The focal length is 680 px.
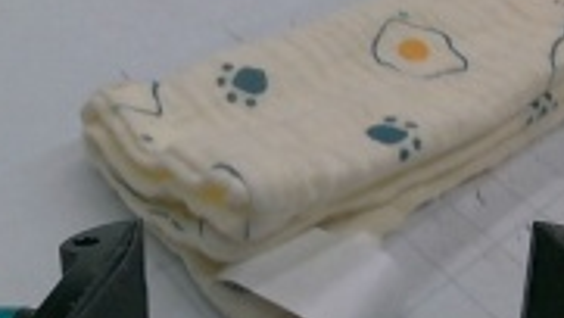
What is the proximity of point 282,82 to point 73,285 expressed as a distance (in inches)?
4.99

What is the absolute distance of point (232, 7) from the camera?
25.6 centimetres

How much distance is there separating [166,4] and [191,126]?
3.55 inches

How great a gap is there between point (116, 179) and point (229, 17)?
0.320ft

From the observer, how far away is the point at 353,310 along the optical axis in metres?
0.15

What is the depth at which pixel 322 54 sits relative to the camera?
20.7 cm

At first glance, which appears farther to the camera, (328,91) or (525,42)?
(525,42)

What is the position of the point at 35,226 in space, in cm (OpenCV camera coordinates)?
(-6.5, 1.8, 17.6)

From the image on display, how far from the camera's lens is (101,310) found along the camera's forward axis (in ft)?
0.25

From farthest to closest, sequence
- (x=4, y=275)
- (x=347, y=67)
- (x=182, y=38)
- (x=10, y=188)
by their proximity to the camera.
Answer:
(x=182, y=38), (x=347, y=67), (x=10, y=188), (x=4, y=275)

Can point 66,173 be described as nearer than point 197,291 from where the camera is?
No

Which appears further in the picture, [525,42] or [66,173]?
[525,42]

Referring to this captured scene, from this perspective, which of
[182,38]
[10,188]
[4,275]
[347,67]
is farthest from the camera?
[182,38]

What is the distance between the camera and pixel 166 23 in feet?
0.81

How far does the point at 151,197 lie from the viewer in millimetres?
169

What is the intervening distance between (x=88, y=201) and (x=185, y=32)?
0.272 ft

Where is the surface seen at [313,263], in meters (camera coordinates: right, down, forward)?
(0.007, 0.025, 0.161)

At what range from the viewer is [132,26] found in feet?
0.79

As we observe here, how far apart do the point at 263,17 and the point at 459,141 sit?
9.8 cm

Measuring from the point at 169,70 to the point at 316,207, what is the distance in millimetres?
91

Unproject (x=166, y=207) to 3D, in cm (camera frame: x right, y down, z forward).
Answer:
(-2.8, 1.2, 16.6)

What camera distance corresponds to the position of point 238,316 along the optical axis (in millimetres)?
158

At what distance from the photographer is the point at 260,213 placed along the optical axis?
0.478ft
